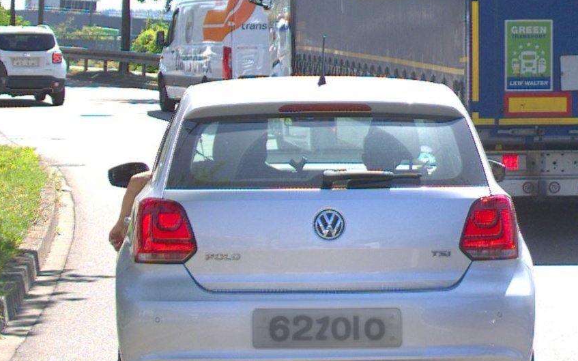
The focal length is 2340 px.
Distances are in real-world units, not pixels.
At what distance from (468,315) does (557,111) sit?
34.3 ft

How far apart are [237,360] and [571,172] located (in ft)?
36.1

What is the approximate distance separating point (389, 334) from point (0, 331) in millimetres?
4328

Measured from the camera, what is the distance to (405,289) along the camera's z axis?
875cm

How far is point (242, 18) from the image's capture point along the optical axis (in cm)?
4246

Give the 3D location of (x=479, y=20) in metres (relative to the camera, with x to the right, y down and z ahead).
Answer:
(1.58, -1.31, 19.35)

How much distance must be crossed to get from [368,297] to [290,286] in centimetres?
30

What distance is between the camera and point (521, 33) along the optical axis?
18984mm

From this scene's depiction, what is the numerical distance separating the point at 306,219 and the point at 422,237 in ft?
1.44

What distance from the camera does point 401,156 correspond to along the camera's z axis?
9.17 meters

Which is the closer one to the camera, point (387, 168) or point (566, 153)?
point (387, 168)

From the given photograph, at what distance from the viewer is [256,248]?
345 inches

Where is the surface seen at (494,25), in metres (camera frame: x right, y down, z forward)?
(1.67, -1.25, 19.01)

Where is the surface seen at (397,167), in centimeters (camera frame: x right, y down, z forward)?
(47, -6, 1003)

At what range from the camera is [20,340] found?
42.4 ft

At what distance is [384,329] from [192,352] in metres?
0.72

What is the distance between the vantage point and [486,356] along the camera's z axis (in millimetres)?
8749

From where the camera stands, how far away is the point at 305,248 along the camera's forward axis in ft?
28.7

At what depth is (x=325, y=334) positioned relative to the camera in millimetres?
8704
